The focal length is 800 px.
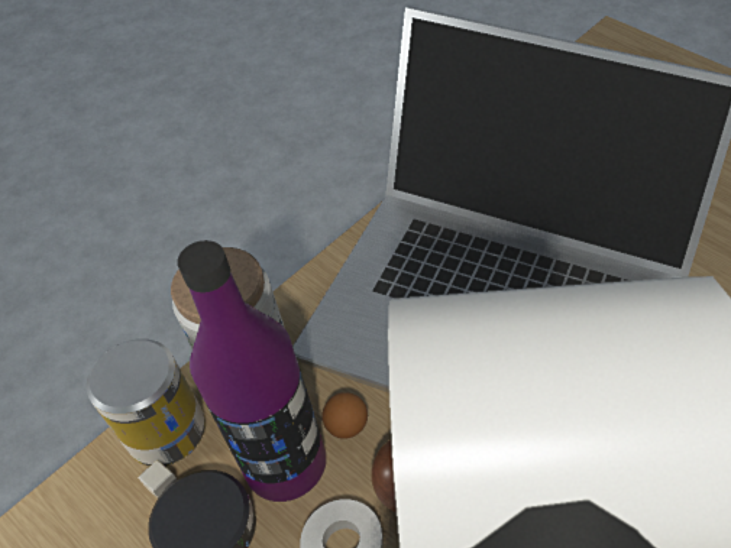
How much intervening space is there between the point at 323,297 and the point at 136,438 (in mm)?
237

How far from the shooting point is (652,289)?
243mm

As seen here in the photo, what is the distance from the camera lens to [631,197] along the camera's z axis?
2.675 ft

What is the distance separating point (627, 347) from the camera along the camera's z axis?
8.79 inches

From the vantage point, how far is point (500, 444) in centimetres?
21.6

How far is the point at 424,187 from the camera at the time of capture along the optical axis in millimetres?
921

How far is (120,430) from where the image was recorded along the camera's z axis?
0.72 metres

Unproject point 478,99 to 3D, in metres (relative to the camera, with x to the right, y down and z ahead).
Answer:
(0.122, -0.188, 0.847)

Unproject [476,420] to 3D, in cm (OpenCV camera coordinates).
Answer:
(3.1, 4.0, 21.9)

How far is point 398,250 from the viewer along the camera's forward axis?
35.10 inches

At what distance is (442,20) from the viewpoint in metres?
0.83

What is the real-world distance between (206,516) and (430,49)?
51.0 cm

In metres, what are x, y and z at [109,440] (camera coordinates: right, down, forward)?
(-0.241, 0.158, 0.801)

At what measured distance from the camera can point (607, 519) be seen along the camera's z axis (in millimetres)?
215

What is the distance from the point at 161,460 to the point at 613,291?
1.978ft
